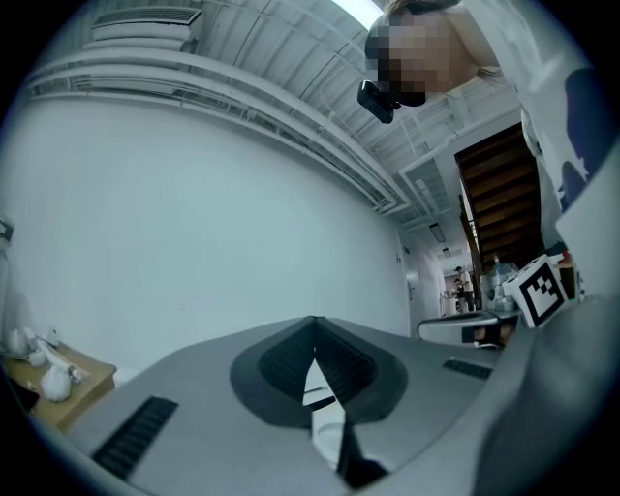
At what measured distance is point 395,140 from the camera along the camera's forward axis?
1400 mm

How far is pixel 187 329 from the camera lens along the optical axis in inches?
21.70

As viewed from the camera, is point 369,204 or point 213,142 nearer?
point 213,142

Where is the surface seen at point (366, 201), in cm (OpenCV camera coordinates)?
(84.2, -69.1, 208.7)

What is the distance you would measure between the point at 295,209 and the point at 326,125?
807 mm

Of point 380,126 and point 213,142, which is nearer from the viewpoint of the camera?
point 213,142

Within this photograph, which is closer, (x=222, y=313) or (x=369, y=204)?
(x=222, y=313)

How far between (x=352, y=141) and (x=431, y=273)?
450.0 cm

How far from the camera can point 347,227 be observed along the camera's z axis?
157.8 centimetres

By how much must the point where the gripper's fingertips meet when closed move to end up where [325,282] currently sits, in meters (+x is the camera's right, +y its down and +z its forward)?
(0.114, 0.234, 1.064)

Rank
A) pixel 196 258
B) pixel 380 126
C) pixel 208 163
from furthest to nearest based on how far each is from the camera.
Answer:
1. pixel 380 126
2. pixel 208 163
3. pixel 196 258

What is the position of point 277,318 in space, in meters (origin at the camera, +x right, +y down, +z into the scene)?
(-0.211, 0.448, 0.858)

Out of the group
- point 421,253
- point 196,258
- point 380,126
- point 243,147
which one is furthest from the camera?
point 421,253

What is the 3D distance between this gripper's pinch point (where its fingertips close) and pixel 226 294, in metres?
0.810

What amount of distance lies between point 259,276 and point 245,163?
90.6cm

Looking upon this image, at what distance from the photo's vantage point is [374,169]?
1.488 metres

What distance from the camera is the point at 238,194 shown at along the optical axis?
36.89 inches

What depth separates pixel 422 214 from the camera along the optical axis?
2488 millimetres

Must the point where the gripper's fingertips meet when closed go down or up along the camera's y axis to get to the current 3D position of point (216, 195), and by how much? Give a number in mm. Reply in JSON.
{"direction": "up", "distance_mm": 399}

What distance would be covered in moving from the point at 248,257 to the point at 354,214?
4.452 feet

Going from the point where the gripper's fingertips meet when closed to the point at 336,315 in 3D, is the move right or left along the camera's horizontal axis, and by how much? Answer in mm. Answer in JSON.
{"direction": "right", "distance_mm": 203}

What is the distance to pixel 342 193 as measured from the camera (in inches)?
68.40

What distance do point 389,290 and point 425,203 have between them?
1.644 metres

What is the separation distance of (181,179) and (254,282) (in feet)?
2.705

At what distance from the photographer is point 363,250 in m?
1.647

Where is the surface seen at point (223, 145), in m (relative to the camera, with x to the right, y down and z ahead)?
(-0.717, -0.833, 0.948)

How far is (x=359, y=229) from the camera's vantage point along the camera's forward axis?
1733 millimetres
